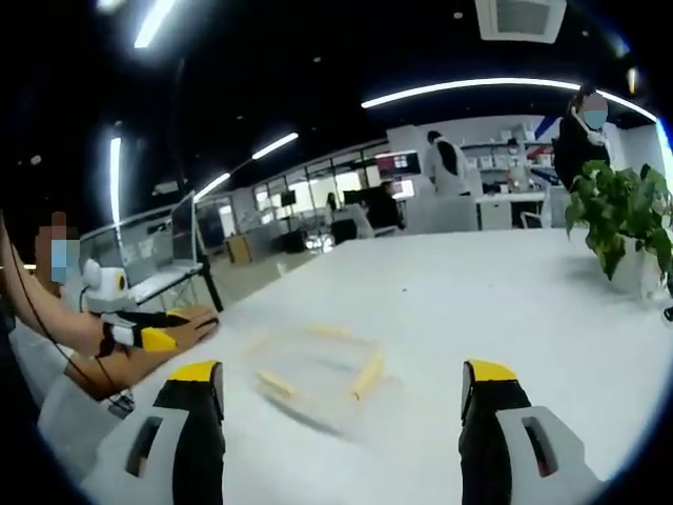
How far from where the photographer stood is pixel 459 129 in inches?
167.23

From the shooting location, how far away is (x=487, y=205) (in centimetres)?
230.8

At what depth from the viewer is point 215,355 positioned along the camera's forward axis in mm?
396

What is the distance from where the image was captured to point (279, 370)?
33.2 cm

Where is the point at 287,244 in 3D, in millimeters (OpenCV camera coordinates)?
(-1193, -353, 4967)

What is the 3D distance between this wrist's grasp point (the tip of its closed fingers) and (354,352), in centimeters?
24.0

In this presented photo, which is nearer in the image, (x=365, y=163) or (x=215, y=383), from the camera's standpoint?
(x=215, y=383)

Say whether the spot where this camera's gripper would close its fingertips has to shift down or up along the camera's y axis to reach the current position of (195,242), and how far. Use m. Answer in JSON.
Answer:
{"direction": "up", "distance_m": 0.112}

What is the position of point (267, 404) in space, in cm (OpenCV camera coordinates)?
(-10.4, 20.7, 25.9)

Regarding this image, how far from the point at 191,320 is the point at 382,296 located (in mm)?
490

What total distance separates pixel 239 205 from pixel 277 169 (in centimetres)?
136.7

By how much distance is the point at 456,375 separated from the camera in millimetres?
241

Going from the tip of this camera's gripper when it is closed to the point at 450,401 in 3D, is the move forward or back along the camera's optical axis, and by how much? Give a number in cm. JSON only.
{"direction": "forward", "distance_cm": 7.8}

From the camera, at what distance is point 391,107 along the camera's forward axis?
12.769 feet

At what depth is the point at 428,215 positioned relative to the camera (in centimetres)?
152.8

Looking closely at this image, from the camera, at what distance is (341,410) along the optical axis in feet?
0.773

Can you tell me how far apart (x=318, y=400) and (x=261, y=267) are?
4.281 metres

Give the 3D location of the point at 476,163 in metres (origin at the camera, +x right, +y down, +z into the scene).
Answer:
(3.281, -2.319, 4.262)

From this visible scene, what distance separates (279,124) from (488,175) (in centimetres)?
477.6

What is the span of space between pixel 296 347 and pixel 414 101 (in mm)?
5091

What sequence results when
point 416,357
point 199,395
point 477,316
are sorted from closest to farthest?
1. point 199,395
2. point 416,357
3. point 477,316

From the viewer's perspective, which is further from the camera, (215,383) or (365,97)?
(365,97)

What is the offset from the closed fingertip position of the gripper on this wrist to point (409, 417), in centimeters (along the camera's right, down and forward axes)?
(6.9, 12.7, 7.6)

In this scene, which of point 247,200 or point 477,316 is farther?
point 247,200

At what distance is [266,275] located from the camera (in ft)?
12.195

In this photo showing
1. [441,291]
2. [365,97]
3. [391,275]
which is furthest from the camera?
[365,97]

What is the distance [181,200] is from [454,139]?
18.867 ft
